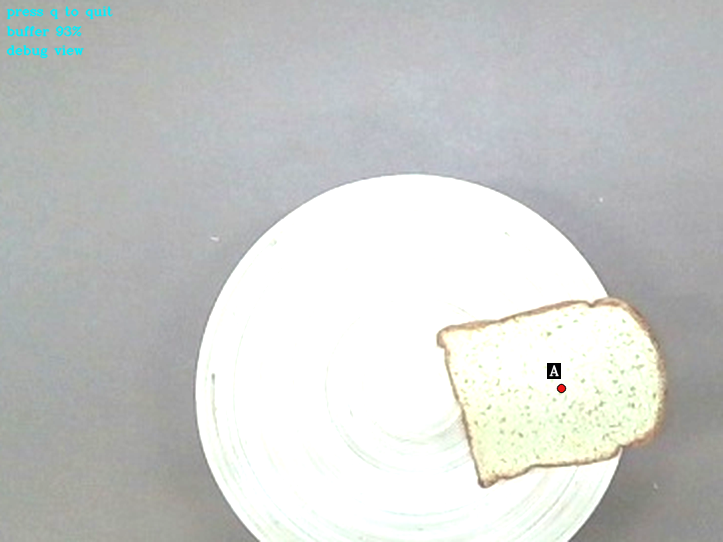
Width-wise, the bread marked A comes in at 137mm.
